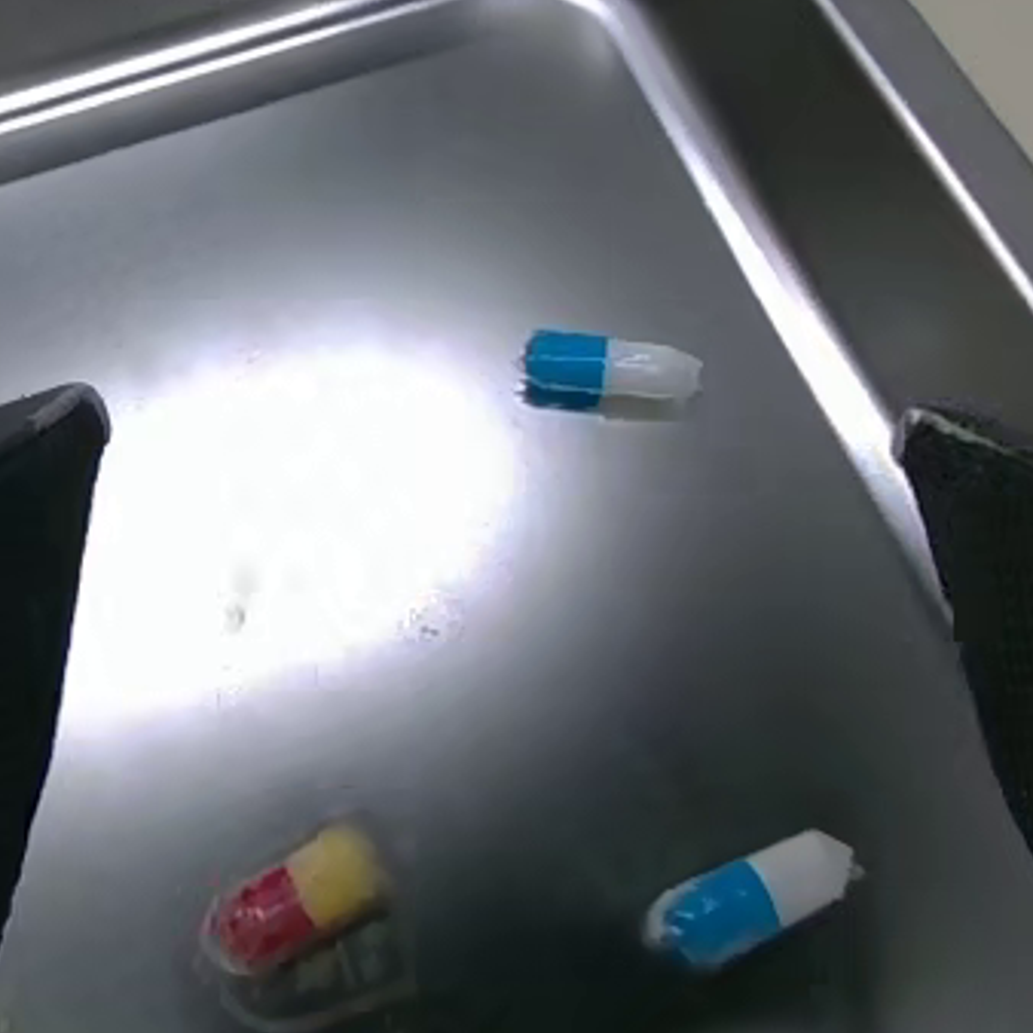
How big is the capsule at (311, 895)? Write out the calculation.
True span: about 2.1 cm
Opposite edges: (216, 959), (373, 854)
Span in pixels = sqrt((373 - 216)^2 + (959 - 854)^2) = 189 px
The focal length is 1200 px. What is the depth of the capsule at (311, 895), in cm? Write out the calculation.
Depth = focal length * true span / span in pixels = 1200 * 2.1 / 189 = 13.3 cm
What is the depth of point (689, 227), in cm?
18.3
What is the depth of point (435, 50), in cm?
20.2
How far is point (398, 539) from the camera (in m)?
0.161
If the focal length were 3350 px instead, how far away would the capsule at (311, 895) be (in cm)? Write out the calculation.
Depth = focal length * true span / span in pixels = 3350 * 2.1 / 189 = 37.2 cm
